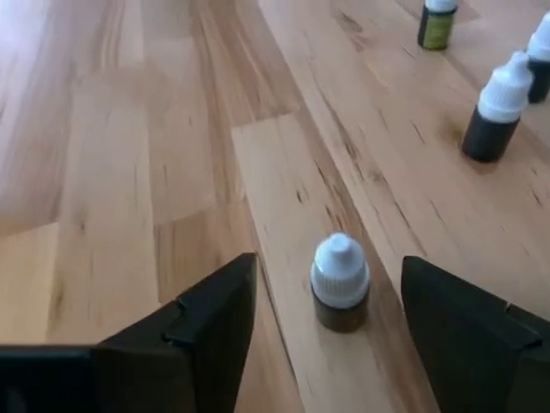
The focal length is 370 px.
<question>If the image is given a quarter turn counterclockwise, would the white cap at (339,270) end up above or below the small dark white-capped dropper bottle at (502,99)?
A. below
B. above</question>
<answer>A</answer>
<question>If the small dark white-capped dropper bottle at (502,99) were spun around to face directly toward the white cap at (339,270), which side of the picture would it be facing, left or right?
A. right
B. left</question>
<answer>B</answer>
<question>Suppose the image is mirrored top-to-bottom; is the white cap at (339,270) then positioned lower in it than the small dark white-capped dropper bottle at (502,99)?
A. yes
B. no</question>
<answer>B</answer>
